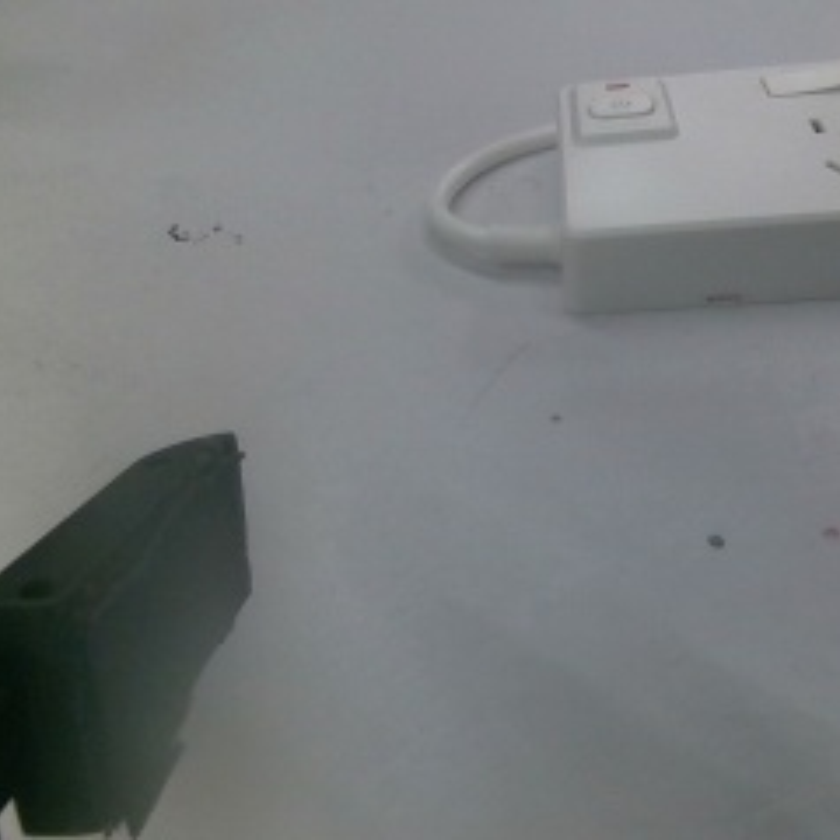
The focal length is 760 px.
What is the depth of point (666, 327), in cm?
19.3
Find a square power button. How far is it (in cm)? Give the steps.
Location: (621, 110)
Endpoints: (572, 112), (670, 112)
Span in the image = 670 - 572 = 98 px
Physical span: about 2.8 cm
Depth = focal length * physical span / span in the image = 760 * 2.8 / 98 = 21.7 cm
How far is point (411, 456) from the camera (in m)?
0.173
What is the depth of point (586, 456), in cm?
16.7
